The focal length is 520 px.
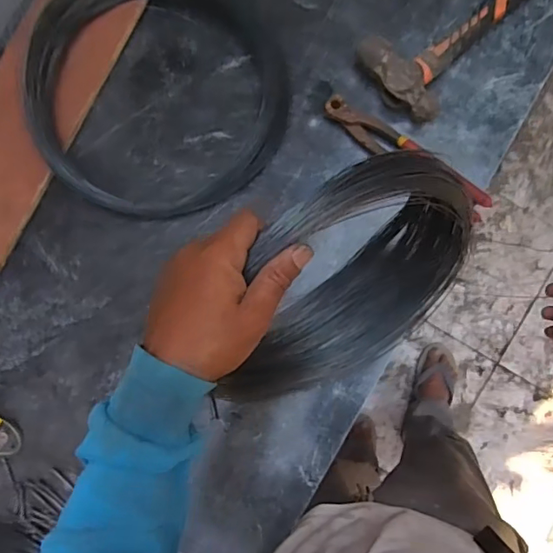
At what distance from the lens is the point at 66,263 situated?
645mm

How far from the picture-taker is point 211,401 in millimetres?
594

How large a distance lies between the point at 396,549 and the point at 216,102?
54.1cm

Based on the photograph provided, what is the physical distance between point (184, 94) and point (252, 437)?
423 millimetres

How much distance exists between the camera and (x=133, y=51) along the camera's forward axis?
0.683m

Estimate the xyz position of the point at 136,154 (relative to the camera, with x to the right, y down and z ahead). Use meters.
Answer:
(-0.165, -0.142, 0.663)

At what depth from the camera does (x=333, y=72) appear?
654 mm

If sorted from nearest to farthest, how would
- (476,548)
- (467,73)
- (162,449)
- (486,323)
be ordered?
(162,449) < (476,548) < (467,73) < (486,323)

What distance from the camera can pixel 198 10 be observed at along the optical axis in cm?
68.5

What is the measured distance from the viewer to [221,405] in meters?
0.593

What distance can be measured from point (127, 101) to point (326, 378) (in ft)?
1.359

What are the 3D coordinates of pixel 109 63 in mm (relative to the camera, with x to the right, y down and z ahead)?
(-197, -251, 678)

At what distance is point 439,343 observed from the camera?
1.291m

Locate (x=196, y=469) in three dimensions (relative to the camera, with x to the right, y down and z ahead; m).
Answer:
(-0.089, 0.223, 0.581)

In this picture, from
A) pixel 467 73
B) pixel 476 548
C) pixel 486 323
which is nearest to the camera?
pixel 476 548

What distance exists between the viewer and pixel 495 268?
1.340 meters

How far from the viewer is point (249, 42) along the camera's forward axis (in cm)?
67.2

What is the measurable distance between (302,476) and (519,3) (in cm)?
60.8

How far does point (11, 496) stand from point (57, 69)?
50.3 centimetres

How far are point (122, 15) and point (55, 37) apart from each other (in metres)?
0.084

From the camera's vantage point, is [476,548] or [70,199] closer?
[476,548]

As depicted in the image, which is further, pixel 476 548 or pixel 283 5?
pixel 283 5
